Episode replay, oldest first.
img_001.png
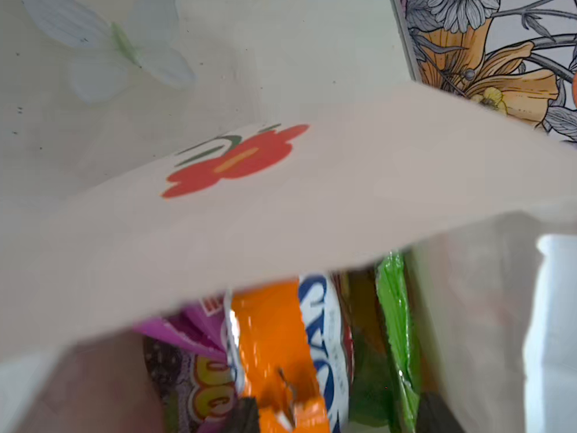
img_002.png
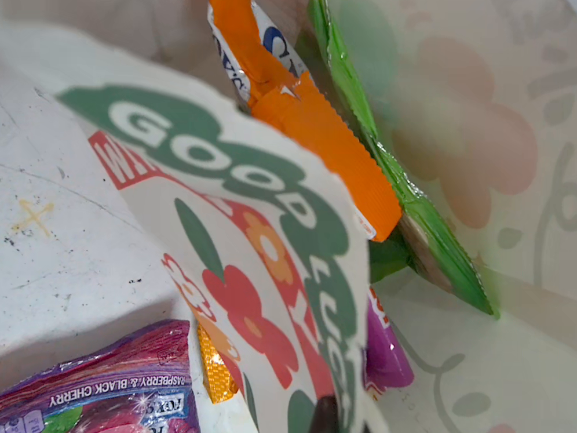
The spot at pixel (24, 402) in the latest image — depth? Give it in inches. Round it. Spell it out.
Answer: ten inches
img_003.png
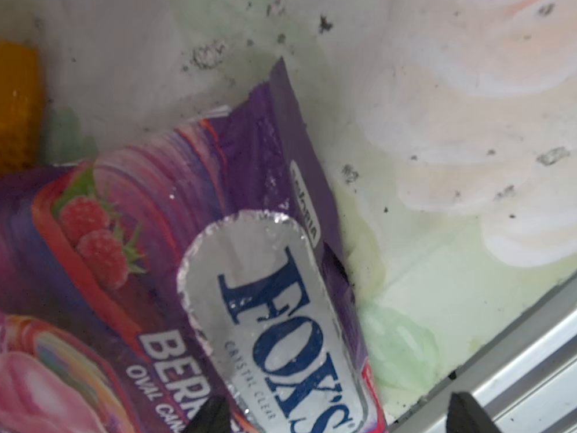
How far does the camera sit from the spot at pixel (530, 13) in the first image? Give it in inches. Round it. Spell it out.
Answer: seventeen inches
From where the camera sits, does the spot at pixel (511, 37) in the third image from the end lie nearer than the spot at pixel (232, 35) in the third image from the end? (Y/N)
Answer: N
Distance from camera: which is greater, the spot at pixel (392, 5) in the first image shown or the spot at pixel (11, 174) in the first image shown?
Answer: the spot at pixel (392, 5) in the first image shown
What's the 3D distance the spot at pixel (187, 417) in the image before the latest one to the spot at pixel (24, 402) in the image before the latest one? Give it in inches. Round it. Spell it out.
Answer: four inches
